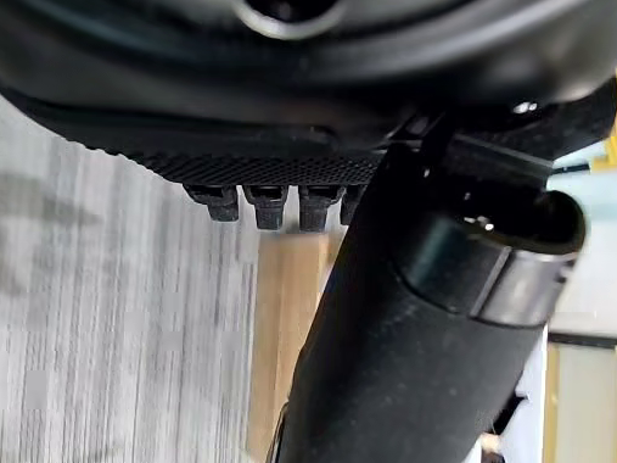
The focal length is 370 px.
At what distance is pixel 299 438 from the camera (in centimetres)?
8.7

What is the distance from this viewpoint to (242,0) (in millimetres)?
48

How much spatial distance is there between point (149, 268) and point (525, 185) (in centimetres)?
72.0

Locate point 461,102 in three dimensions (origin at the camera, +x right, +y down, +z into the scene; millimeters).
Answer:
(23, -19, 58)

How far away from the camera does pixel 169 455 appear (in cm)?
71.9

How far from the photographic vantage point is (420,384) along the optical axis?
72 mm

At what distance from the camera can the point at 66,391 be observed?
58.5 cm

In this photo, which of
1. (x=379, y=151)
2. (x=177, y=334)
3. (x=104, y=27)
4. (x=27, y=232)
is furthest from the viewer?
(x=177, y=334)

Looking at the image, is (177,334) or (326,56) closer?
(326,56)

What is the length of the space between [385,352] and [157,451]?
2.657 ft

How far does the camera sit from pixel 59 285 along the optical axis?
58.3 cm

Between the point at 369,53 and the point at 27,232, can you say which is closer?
the point at 369,53

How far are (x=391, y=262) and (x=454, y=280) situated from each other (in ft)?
0.036

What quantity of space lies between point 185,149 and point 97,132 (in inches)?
0.59

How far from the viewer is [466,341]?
0.068m

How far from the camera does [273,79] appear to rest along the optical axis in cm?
5.4

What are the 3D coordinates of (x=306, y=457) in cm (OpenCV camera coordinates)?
(-0.1, 5.4, 8.6)

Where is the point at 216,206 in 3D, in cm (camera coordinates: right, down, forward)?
(-3.8, -1.0, 15.3)

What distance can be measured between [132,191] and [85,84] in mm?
685

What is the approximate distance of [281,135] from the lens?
6.5cm

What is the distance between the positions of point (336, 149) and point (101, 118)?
4.1 cm

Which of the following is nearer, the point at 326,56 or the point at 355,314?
the point at 326,56

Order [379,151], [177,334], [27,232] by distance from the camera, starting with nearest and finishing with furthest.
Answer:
[379,151]
[27,232]
[177,334]
